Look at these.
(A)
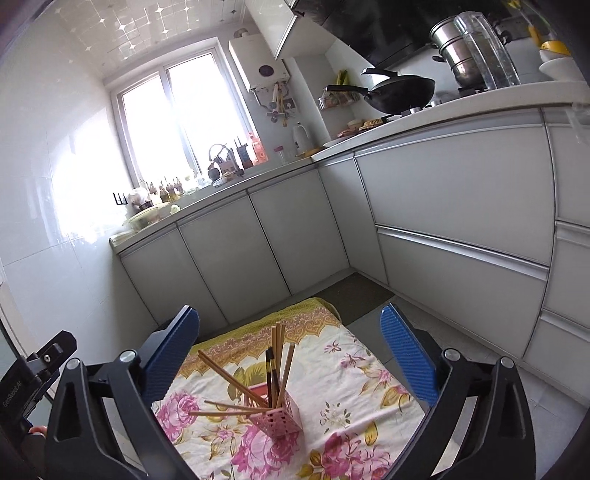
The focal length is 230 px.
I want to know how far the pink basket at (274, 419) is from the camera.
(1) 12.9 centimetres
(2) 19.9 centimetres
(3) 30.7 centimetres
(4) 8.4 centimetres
3
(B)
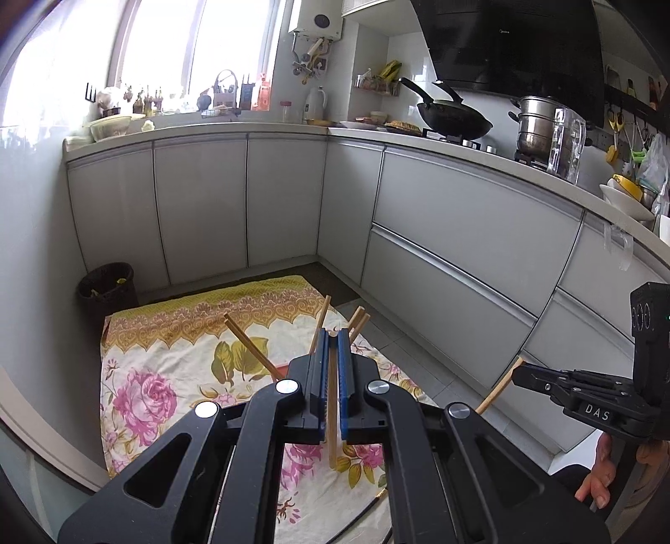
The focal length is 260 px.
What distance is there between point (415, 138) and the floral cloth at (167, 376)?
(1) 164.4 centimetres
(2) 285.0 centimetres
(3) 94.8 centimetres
3
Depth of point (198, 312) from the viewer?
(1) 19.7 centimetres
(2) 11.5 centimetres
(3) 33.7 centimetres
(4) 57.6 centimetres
4
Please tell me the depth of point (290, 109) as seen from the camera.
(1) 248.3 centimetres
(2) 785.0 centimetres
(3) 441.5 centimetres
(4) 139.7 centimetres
4
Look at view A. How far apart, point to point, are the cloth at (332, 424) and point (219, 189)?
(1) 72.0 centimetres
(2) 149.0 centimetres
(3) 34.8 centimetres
2
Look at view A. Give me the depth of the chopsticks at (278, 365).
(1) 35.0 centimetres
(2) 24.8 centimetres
1
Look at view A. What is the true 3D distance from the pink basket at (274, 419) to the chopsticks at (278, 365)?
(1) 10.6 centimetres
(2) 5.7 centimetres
1
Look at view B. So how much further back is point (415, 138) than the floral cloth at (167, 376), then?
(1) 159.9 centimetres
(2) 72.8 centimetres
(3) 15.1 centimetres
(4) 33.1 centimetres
4
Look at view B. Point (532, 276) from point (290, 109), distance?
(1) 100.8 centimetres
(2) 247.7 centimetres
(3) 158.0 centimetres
3
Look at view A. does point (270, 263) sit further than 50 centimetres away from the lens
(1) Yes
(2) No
1
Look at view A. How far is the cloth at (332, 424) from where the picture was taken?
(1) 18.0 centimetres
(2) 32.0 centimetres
2
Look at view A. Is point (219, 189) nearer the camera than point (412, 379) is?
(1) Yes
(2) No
2
